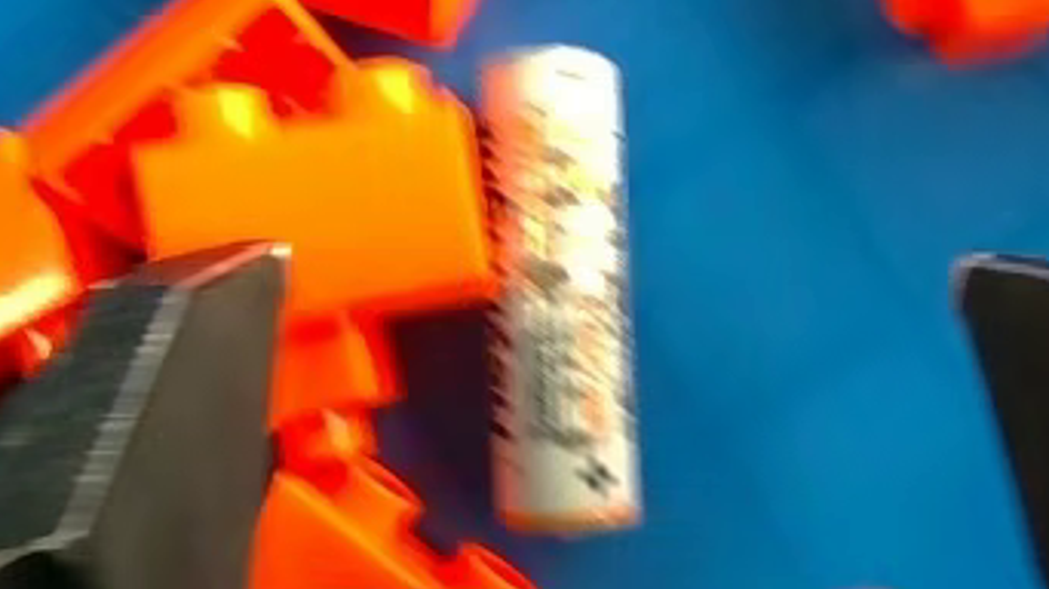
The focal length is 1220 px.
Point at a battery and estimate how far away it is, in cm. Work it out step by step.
Position in the image: (568, 286)
Edge pixels: (553, 46), (568, 531)
Size in the image = √((568 − 553)² + (531 − 46)²) = 485 px
Physical size ≈ 4.9 cm
Depth = focal length × physical size / size in the image = 1220 × 4.9 / 485 = 12.3 cm
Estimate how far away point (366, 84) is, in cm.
12.0
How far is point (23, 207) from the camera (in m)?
0.12
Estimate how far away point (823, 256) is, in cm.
13.5
